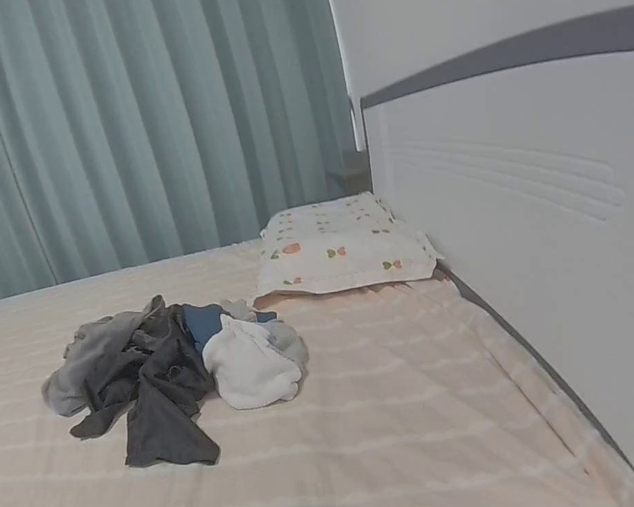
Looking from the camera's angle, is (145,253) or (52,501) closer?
(52,501)

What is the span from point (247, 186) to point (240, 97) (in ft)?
1.332

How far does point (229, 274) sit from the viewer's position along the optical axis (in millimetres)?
1066

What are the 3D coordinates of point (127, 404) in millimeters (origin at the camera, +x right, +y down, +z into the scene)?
(-308, 243, 493)

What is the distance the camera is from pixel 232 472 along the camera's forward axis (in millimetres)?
368

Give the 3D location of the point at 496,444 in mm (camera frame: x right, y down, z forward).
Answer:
(232, 211, 388)

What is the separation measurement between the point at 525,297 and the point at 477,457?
0.266m

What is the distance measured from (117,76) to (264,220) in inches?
38.65

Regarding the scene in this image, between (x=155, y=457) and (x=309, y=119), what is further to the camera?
(x=309, y=119)

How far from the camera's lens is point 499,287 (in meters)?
0.615

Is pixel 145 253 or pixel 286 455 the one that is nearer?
pixel 286 455

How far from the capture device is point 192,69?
1.507 m

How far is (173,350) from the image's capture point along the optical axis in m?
0.531

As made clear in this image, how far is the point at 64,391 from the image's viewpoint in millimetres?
485

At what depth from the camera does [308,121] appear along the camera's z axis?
169.0cm

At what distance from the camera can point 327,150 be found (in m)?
1.747

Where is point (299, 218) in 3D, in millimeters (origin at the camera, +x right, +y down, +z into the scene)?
(-57, -117, 1216)

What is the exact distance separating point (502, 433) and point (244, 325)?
0.407 meters

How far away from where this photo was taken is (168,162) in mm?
1601

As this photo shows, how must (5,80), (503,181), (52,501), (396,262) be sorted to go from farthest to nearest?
(5,80) > (396,262) > (503,181) > (52,501)

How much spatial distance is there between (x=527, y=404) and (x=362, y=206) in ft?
2.833

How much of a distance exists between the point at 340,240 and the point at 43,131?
63.53 inches

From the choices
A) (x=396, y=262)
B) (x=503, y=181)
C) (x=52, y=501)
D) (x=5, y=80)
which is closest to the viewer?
(x=52, y=501)
